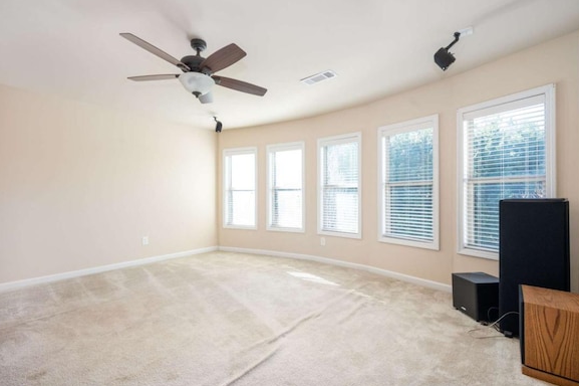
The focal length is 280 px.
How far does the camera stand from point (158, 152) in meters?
5.17

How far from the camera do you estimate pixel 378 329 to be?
2.48m

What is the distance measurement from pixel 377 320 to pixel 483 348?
0.83 meters

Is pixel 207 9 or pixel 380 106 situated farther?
pixel 380 106

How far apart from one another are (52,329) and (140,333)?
835 mm

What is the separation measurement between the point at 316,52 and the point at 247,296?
2813 mm

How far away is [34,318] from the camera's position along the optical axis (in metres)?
2.70

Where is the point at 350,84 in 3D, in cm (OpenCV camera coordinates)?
(80, -141, 363)

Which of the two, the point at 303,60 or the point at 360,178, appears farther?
the point at 360,178

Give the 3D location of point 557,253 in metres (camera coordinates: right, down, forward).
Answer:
(2.06, 0.47, 2.14)

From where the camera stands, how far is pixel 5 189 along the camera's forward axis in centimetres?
358

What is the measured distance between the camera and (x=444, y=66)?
2.62m

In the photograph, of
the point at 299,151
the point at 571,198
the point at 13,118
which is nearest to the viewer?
the point at 571,198

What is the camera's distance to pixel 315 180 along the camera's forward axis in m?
5.02

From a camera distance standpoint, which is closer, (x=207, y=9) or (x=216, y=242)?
(x=207, y=9)

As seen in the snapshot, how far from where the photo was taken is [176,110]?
4622mm

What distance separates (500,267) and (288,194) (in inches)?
142

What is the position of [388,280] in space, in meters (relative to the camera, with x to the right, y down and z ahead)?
(1.38, 1.22, 3.84)

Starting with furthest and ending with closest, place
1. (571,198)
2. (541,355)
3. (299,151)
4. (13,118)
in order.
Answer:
(299,151), (13,118), (571,198), (541,355)

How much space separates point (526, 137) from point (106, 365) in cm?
416

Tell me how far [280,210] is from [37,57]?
400cm

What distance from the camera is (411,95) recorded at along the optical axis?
3.79m

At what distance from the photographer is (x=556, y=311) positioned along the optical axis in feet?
5.91
